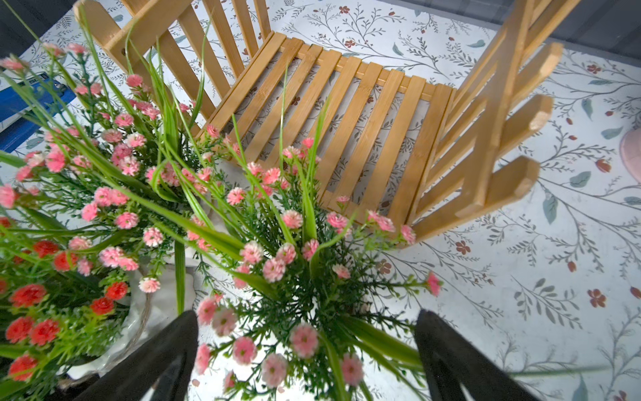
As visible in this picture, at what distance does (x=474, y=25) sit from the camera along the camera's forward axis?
372 mm

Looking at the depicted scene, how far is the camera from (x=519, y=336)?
22.2 centimetres

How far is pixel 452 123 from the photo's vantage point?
0.272 m

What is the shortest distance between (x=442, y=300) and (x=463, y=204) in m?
0.153

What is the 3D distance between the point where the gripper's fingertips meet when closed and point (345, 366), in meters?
0.018

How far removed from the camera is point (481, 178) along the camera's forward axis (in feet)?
0.402

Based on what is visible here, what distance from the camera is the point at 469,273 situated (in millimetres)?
244

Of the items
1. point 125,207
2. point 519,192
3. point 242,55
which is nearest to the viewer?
point 519,192

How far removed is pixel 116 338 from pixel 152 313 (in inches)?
1.79

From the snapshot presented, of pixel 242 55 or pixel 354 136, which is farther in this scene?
pixel 242 55

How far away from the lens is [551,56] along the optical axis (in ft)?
0.384

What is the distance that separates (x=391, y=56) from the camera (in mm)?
353

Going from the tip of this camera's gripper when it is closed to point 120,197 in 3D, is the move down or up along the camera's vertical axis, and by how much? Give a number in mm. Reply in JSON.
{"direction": "up", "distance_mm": 51}

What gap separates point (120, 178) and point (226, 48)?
0.231m

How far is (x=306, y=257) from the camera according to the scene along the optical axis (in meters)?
0.115

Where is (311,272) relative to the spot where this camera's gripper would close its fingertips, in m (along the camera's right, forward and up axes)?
(-0.001, 0.023, 0.014)

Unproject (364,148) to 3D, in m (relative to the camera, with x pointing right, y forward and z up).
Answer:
(0.065, 0.280, 0.058)

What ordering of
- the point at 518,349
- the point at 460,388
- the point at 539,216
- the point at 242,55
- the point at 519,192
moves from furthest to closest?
the point at 242,55, the point at 539,216, the point at 518,349, the point at 519,192, the point at 460,388

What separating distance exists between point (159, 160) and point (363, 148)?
0.215m

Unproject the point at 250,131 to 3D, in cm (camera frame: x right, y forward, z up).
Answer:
(-8.8, 31.8, 8.7)

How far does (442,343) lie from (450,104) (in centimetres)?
30.2

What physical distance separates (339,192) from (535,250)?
8.83 inches

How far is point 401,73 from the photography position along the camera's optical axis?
0.316m

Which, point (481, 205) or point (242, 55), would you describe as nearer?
point (481, 205)

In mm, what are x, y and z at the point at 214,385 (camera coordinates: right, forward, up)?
(-96, 222, -173)

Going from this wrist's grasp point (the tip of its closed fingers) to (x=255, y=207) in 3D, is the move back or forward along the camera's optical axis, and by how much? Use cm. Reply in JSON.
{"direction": "forward", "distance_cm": 3.0}

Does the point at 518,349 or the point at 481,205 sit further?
the point at 518,349
